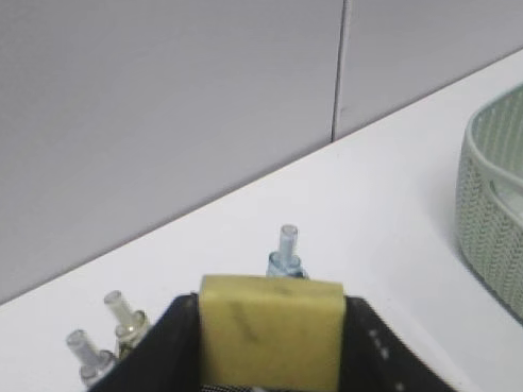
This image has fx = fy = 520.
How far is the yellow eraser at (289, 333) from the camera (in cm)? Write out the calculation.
Actual size ≈ 2.9 cm
Edge pixels: (202, 327), (341, 338)
Size in pixels = sqrt((341 - 202)^2 + (338 - 327)^2) = 139 px
Depth = focal length * actual size / size in pixels = 520 * 2.9 / 139 = 10.8 cm
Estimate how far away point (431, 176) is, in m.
0.356
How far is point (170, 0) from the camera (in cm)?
24.8
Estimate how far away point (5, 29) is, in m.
0.215
